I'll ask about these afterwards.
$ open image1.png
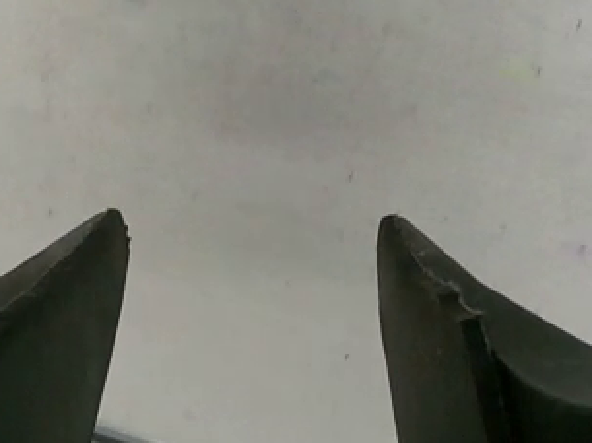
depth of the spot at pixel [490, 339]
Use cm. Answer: 8.9 cm
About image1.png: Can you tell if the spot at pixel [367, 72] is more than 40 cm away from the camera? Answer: No
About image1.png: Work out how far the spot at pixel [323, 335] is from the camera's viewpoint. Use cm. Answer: 30.9 cm
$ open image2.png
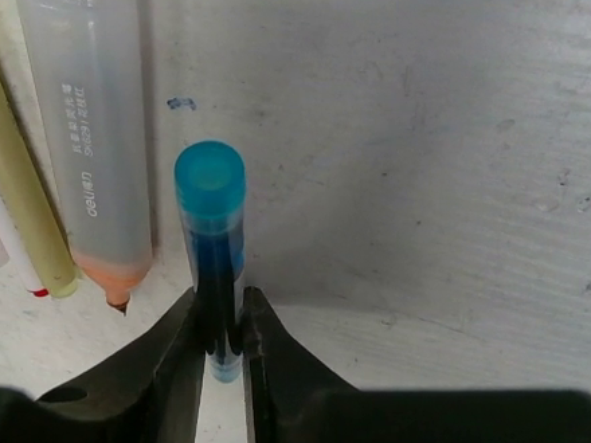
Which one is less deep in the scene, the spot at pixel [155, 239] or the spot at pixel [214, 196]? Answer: The spot at pixel [214, 196]
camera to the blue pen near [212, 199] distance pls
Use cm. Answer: 8.7 cm
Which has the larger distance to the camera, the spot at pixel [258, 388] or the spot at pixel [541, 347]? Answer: The spot at pixel [541, 347]
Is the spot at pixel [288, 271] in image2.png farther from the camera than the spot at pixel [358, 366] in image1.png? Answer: No
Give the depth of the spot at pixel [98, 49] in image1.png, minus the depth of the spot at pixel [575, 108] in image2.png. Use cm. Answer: 14.7 cm
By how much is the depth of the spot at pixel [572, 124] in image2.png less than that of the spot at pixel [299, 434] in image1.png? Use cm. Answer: 26.0 cm
